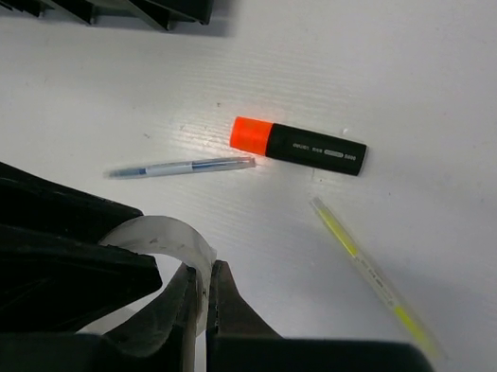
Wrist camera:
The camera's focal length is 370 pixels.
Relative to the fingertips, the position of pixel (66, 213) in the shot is higher.
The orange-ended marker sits 17.0 cm from the gripper's fingertips.
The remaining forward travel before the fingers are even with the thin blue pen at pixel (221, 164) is 16.5 cm.
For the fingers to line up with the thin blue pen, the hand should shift 0.6 cm to the right.
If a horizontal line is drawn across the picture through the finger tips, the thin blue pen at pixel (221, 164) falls above it.
